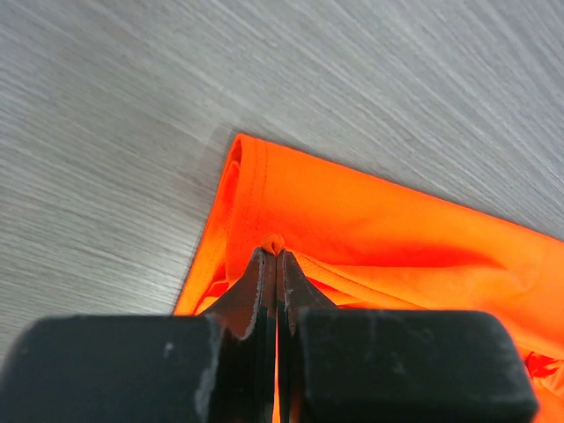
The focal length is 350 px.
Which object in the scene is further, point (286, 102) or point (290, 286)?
point (286, 102)

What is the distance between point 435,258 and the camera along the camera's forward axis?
0.263 m

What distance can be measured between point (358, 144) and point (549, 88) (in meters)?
0.178

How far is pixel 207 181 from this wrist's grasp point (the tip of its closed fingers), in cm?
7.6

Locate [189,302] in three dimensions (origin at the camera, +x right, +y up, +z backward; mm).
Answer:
(-58, -56, -215)

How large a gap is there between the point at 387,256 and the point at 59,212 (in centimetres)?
20.6

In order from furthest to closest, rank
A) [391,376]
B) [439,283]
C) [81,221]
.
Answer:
[439,283] > [81,221] > [391,376]

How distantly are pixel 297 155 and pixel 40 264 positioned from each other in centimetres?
15.5

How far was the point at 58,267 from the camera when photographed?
187 mm

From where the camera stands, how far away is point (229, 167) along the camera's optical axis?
20.1 cm

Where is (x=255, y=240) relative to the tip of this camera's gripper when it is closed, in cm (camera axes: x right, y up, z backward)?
(-1.3, 0.2, -6.0)

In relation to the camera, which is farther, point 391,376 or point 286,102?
point 286,102

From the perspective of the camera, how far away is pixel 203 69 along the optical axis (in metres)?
0.184

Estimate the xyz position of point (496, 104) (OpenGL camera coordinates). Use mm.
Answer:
(162, 83, -259)

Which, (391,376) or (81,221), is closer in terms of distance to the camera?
(391,376)

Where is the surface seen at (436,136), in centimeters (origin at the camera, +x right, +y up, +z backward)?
(11.1, 5.6, -24.9)

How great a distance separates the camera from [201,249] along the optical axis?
0.685 feet

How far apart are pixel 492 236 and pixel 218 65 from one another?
24.7 centimetres

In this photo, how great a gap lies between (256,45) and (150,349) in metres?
0.190

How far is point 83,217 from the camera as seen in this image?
7.25 inches

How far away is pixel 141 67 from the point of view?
0.570 feet

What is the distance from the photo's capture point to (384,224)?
24.4cm

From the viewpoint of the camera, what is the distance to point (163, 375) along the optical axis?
0.099ft

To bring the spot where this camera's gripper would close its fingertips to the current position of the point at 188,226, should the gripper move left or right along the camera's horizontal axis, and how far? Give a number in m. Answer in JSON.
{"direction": "left", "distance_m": 0.053}

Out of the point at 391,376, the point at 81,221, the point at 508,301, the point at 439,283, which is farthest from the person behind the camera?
the point at 508,301

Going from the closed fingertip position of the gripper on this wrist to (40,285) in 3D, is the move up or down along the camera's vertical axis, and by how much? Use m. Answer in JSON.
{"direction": "down", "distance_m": 0.021}

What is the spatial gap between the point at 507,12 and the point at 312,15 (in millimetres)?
149
